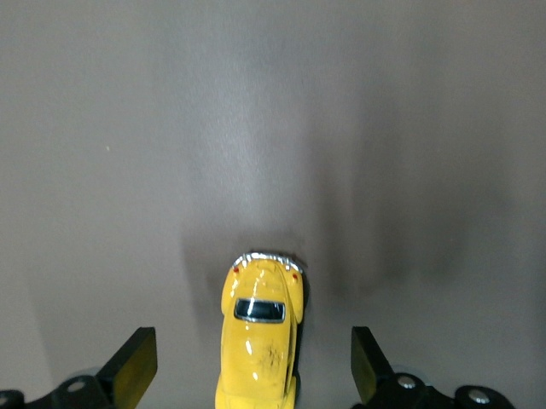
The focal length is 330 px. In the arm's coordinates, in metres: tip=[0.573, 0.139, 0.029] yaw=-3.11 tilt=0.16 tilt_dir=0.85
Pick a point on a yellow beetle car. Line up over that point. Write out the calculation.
Yellow beetle car: pixel (262, 294)
Where the gripper would land: (254, 333)
Gap right in the image: about 0.004 m
Gap up in the image: about 0.018 m
Image right, in the arm's axes = (cos(yaw), sin(yaw)) = (cos(-3.11), sin(-3.11)) = (-1.000, -0.032)
Image up, in the arm's axes = (-sin(yaw), cos(yaw)) = (0.032, -1.000)
Move = gap right * image right + gap up * image up = 0.004 * (-1.000, -0.032) + 0.018 * (0.032, -1.000) = (-0.003, -0.018) m
Goal = tip + move = (0.573, 0.139) + (-0.003, -0.018) = (0.570, 0.121) m
Distance to move = sqrt((-0.003)^2 + (-0.018)^2) = 0.018 m
Lined up before moving (within 0.02 m)? 0.018 < 0.02, so yes
